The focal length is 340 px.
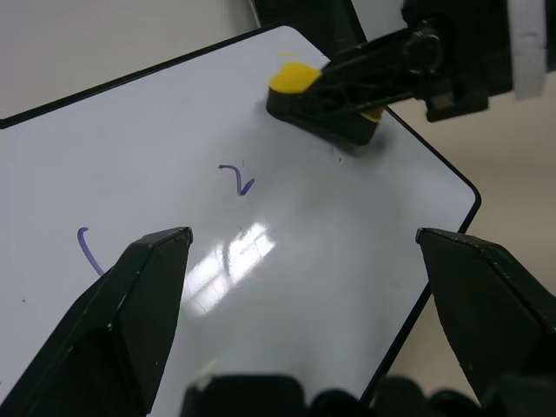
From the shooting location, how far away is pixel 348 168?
0.683 ft

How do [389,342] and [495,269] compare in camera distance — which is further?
[389,342]

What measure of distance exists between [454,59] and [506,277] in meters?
0.113

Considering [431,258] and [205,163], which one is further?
[205,163]

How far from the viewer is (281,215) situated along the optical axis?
0.593ft

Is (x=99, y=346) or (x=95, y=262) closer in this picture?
(x=99, y=346)

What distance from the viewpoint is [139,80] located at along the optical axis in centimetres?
18.6

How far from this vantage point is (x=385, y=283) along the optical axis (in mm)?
176

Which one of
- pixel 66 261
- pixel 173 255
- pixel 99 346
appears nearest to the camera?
pixel 99 346

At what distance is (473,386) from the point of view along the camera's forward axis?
0.250ft

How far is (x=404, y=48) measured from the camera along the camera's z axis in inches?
5.65

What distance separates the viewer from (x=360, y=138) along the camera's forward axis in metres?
0.195

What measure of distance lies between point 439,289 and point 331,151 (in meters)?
0.130

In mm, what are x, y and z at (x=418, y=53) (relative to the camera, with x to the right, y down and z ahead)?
(59, -66, 143)

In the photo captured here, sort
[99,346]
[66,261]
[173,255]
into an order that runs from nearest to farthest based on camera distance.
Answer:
[99,346] → [173,255] → [66,261]

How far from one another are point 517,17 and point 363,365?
0.152 m

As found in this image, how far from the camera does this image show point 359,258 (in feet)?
0.592

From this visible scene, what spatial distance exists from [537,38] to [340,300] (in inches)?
5.23

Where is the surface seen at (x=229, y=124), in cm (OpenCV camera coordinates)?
(-2.8, -4.9, 19.6)

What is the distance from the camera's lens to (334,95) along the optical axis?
177mm

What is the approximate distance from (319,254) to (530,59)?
121 mm

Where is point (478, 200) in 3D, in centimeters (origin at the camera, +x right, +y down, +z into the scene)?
(13.4, -0.6, 22.7)

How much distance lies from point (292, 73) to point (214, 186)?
0.078 meters
